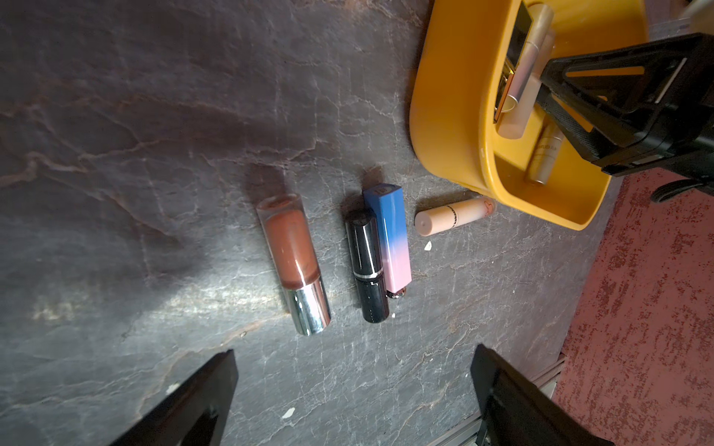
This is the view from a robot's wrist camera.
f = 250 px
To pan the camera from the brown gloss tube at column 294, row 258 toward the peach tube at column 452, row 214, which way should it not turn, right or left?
left
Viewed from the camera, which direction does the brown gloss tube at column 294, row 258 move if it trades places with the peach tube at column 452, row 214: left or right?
right
